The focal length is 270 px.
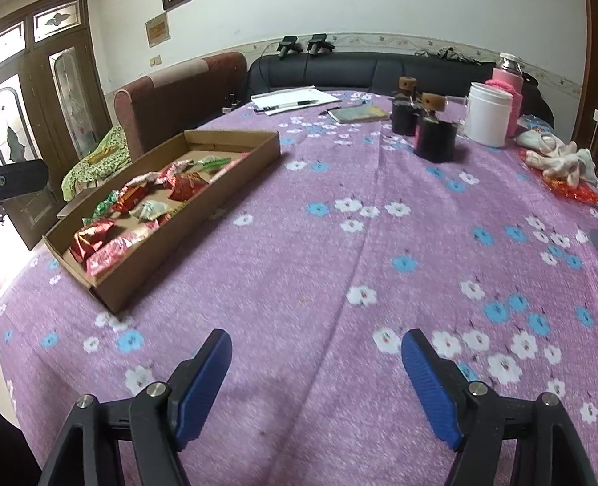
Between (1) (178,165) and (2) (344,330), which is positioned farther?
(1) (178,165)

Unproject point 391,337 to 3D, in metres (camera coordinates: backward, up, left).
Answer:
(-0.158, -0.059, -0.058)

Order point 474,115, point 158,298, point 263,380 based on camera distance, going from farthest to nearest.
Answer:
1. point 474,115
2. point 158,298
3. point 263,380

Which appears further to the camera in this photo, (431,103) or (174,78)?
(174,78)

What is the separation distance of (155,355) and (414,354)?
0.164 m

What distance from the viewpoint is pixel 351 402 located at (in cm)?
13.0

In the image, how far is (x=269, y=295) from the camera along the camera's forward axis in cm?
19.4

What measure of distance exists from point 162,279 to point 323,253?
14.2 centimetres

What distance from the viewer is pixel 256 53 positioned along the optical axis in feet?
5.268

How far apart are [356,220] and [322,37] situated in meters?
1.639

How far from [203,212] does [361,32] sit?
168.1 centimetres

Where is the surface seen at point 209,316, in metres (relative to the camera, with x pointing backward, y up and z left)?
(-0.184, -0.052, 0.065)

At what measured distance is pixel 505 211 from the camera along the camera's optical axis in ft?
0.790

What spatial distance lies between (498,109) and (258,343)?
1.600ft

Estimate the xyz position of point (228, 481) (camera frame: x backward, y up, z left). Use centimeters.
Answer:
(-9.9, -12.3, 4.0)

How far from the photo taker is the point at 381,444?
109 millimetres

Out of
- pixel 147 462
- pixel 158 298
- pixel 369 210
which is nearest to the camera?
pixel 147 462

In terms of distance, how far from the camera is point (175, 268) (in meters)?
0.227

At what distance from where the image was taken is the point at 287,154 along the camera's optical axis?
37.1 centimetres

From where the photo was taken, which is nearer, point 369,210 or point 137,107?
point 369,210

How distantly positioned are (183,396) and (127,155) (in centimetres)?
204.8

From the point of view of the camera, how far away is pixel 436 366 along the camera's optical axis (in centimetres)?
7.8

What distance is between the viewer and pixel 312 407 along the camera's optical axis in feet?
0.429
